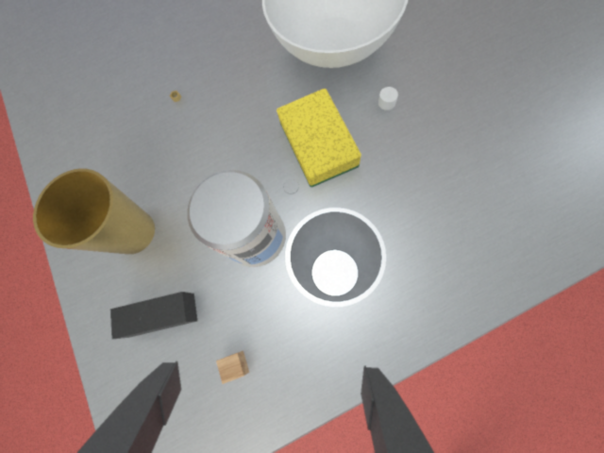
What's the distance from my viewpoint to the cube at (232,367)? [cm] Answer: 32.8 cm.
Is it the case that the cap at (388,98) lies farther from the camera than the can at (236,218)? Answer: Yes.
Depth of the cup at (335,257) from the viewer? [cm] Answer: 36.7 cm.
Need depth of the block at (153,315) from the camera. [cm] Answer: 34.2 cm.
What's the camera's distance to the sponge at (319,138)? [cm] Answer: 37.9 cm.
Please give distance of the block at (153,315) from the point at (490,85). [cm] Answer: 48.4 cm.
